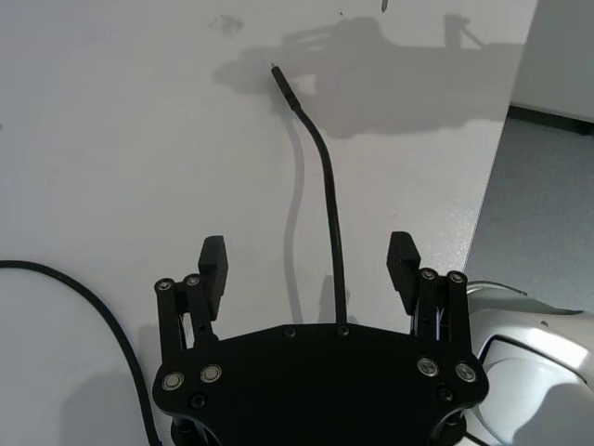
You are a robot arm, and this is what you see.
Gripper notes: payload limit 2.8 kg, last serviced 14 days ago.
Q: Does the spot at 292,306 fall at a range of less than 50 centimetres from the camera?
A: yes
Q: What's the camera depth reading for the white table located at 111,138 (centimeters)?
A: 29.8 centimetres
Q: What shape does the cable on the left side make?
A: It bends in a smooth curve, like an arc.
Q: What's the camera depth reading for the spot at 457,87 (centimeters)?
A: 30.7 centimetres
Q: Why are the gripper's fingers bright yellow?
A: They're not yellow; they're black.
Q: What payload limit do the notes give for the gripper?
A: The notes give a payload limit of 2.8 kg.
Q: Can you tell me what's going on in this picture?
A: A black two-fingered gripper is held over a pale tabletop, with dark cables, shadows and part of a white machine in view.
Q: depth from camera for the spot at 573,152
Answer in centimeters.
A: 113.2 centimetres
